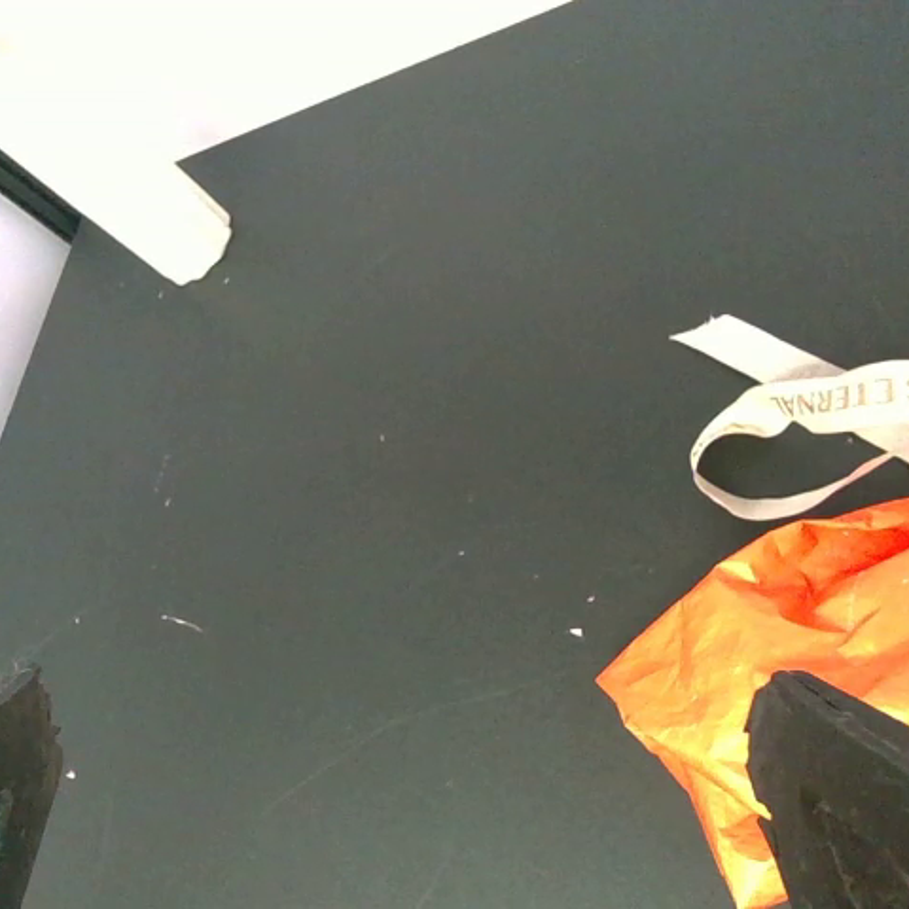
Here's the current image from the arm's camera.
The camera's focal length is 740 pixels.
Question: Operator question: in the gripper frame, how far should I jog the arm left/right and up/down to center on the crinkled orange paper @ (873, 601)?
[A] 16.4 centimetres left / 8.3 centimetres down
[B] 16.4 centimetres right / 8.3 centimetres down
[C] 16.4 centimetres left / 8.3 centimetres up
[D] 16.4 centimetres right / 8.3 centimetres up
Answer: [B] 16.4 centimetres right / 8.3 centimetres down

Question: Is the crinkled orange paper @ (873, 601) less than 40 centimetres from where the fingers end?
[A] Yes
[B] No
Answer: [A] Yes

